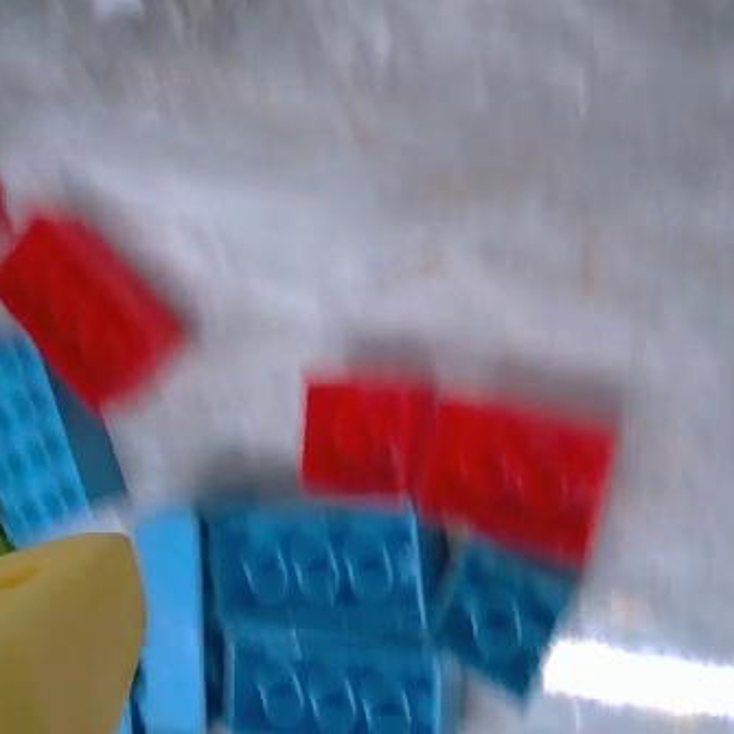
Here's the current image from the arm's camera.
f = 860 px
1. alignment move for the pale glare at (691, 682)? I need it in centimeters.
right 5.8 / down 13.2
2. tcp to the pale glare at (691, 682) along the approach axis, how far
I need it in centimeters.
8.7
